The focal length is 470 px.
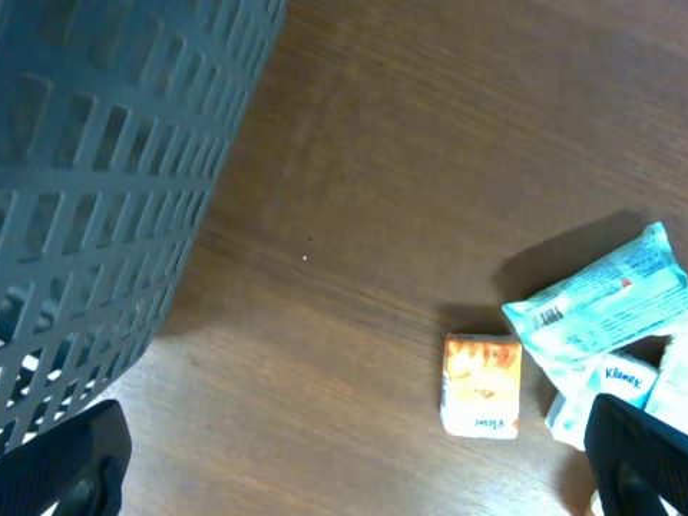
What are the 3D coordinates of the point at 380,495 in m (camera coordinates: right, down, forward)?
(0.031, 0.199, 0.387)

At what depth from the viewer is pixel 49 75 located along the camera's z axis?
144mm

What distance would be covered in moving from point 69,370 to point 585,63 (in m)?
0.39

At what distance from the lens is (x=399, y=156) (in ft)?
1.18

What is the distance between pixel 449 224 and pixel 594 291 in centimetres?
11.3

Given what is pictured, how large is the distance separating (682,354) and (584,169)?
0.15 m

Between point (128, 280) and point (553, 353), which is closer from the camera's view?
point (128, 280)

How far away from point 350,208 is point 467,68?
13.8 cm

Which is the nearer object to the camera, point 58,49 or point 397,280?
point 58,49

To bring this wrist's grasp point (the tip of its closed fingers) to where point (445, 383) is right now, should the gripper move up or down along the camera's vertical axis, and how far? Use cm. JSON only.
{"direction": "down", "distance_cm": 6.1}

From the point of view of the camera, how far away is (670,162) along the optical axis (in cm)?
33.2

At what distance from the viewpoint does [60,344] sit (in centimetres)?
24.2

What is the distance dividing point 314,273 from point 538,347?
17.8 centimetres

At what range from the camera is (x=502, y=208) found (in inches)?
13.85

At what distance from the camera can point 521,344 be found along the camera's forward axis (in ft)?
1.11

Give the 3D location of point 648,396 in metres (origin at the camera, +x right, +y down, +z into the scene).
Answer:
(0.218, 0.099, 0.322)

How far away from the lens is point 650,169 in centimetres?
33.4

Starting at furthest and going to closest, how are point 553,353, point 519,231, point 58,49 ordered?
point 519,231, point 553,353, point 58,49

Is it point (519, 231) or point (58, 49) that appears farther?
point (519, 231)

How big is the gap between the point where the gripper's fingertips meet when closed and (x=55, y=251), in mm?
158

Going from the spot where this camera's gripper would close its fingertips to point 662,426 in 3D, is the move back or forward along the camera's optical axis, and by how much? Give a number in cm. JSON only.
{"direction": "back", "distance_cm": 1.8}

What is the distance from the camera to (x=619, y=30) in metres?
0.33

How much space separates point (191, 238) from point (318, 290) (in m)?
0.11

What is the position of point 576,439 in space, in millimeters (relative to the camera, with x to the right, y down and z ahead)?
(173, 135, 336)

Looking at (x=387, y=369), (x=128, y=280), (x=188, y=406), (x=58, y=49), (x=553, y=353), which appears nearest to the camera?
(x=58, y=49)

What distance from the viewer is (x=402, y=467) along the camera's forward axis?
1.253 ft

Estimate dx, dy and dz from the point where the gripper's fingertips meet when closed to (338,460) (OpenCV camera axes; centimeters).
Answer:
(-0.7, 13.6, 29.4)
